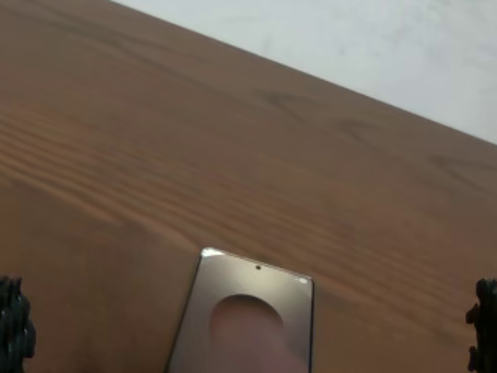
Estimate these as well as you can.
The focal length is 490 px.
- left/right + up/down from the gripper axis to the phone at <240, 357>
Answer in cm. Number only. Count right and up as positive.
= -1.2, -15.5
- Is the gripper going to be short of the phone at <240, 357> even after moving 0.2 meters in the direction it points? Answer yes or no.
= No
